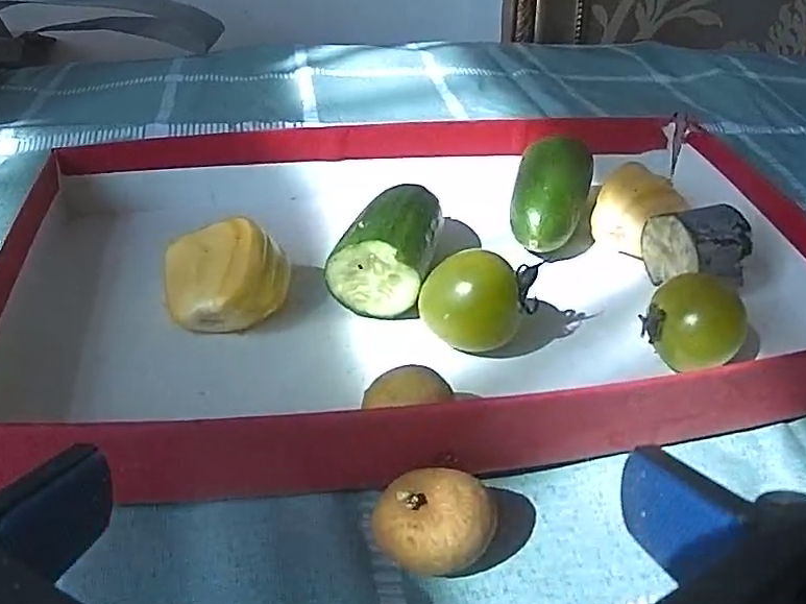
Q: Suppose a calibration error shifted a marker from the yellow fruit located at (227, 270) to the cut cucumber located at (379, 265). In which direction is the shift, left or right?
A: Right.
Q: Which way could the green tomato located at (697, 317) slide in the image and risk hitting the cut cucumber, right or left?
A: Left.
